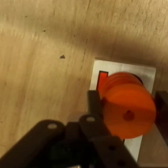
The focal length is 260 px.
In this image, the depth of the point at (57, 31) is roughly 22.4 cm.
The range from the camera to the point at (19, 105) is 24.3 cm.
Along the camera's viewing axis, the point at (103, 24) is 22.1 cm out.
